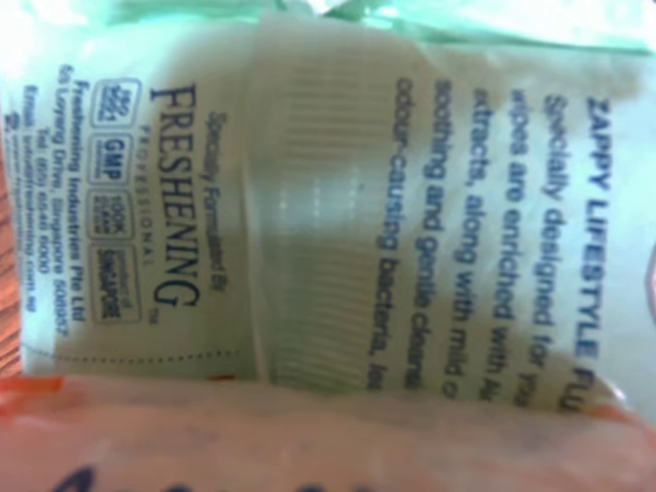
Operator: Estimate the true distance between pixel column 421, row 237 and the pale green packet @ column 327, row 205. Answer in centimeters. No need to be exact.
Robot: 3 cm
Operator: Work out how far the pale green packet @ column 327, row 205 is from the camera's viewpoint. Answer in centimeters. No need to be exact.
Robot: 13 cm
Operator: What is the depth value of pixel column 138, row 283? Answer in centimeters. No need to be exact.
Robot: 14 cm
